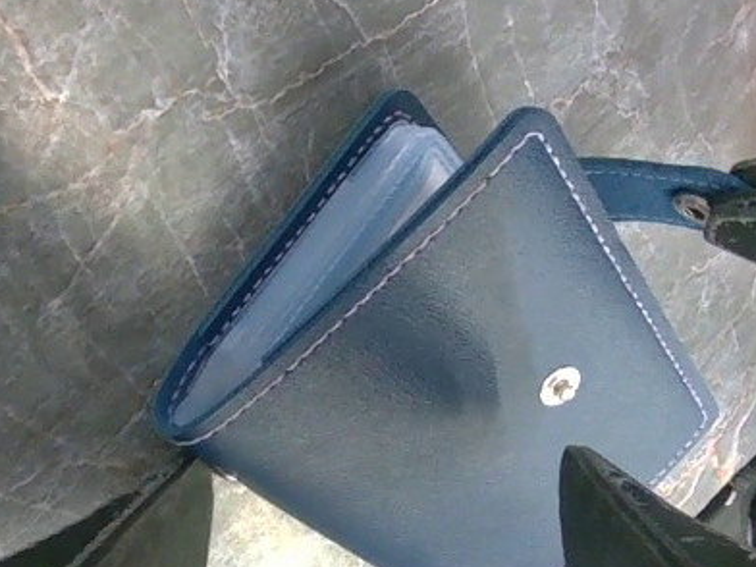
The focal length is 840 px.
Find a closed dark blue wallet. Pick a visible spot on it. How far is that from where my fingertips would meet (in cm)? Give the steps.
Where the fingertips would meet: pixel (380, 470), depth ≈ 14.9 cm
Closed dark blue wallet: pixel (448, 404), depth ≈ 14.7 cm
Forward = object depth − fingertip depth = 14.7 − 14.9 = -0.2 cm
Right of the fingertips ≈ 1.2 cm
Down from the fingertips ≈ -1.2 cm
Total distance = √(forward² + right² + down²) = √((-0.2)² + 1.2² + (-1.2)²) = 1.7 cm
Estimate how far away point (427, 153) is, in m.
0.14
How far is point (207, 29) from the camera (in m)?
0.13
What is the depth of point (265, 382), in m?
0.13
